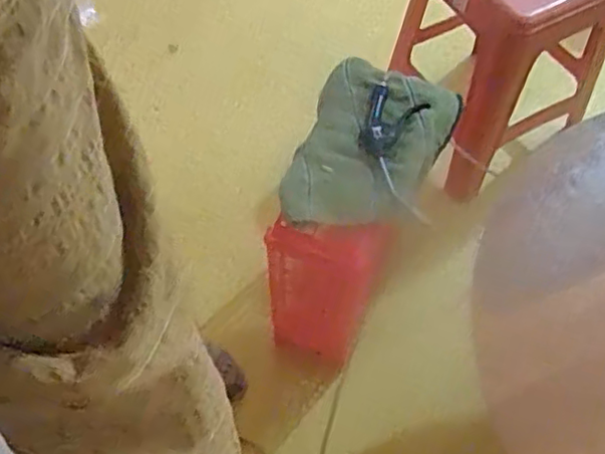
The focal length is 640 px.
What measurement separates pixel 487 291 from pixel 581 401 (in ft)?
0.574

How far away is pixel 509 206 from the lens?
91.8cm

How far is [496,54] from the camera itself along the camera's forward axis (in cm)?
119.7

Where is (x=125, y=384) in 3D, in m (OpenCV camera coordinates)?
(-0.073, 0.065, 0.266)

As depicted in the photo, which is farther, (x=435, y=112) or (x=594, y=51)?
(x=594, y=51)

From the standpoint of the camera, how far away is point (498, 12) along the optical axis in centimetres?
112.4

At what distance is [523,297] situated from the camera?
0.840m

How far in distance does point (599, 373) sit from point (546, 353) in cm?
6.5

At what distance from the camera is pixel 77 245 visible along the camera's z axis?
0.244 meters

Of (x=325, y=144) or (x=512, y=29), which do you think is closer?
(x=325, y=144)

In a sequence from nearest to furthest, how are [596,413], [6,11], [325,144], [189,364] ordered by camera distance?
1. [6,11]
2. [189,364]
3. [596,413]
4. [325,144]

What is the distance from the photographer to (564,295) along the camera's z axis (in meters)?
0.826

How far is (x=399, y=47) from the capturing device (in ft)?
4.864

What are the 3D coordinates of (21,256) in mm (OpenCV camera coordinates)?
(-101, 11, 231)

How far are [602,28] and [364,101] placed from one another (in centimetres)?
51.0

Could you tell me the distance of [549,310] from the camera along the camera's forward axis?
2.698ft

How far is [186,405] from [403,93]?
0.751 metres

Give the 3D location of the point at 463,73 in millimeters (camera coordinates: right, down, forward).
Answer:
(389, -371, 1546)

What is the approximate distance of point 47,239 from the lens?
0.763ft

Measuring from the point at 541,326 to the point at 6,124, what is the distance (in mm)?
753

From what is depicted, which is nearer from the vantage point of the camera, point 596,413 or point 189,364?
point 189,364

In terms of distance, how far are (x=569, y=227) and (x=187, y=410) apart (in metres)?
0.711

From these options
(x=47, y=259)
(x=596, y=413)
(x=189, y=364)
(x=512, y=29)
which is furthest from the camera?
(x=512, y=29)
